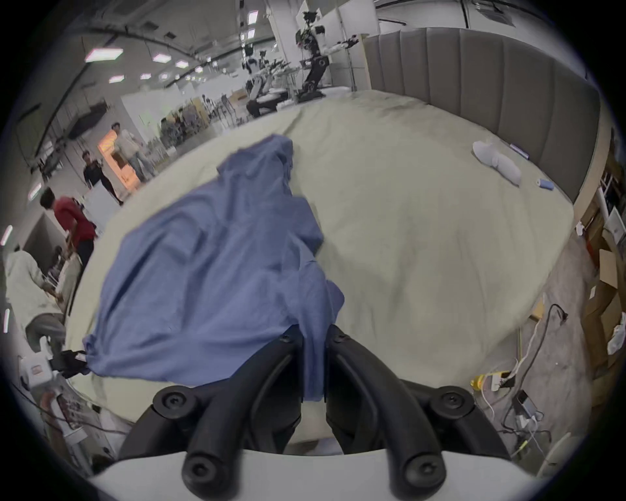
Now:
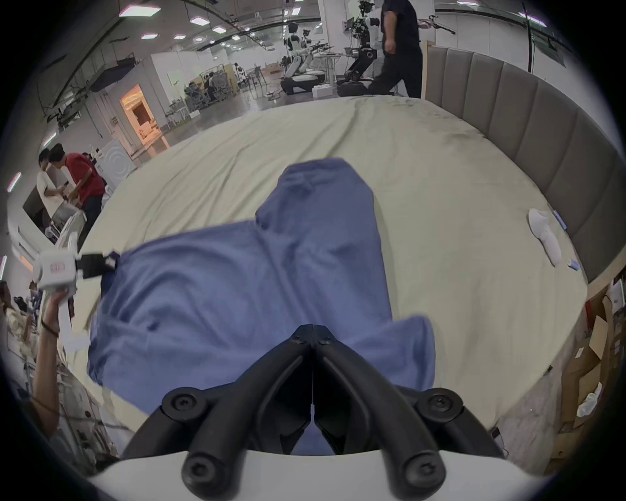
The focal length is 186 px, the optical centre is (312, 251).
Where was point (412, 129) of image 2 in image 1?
[350, 113]
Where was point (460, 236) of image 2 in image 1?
[385, 174]
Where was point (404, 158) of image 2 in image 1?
[335, 135]
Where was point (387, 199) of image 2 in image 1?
[313, 166]
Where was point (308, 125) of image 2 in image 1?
[259, 134]
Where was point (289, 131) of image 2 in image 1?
[243, 142]
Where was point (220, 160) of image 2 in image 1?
[188, 177]
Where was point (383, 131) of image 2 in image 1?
[321, 122]
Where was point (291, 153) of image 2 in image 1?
hidden
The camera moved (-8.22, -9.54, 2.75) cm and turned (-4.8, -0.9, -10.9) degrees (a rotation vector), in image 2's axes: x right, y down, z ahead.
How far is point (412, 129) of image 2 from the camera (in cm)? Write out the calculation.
In image 1: (350, 113)
Lens distortion: too large to triangulate
Depth ≈ 42.5 cm
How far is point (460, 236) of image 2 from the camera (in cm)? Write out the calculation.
In image 1: (385, 174)
Lens distortion: too large to triangulate
Depth ≈ 22.2 cm
